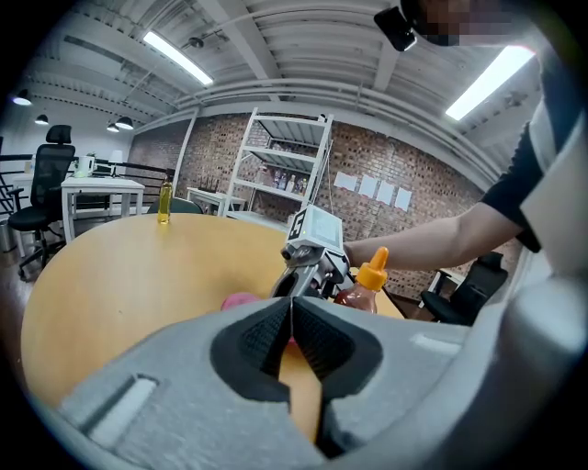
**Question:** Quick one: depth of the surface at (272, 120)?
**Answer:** 1.40 metres or so.

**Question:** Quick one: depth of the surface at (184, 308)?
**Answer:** 0.17 metres or so.

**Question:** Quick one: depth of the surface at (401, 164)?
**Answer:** 1.61 metres or so.

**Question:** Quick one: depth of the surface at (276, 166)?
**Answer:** 2.02 metres or so.

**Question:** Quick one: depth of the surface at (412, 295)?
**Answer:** 1.79 metres or so.

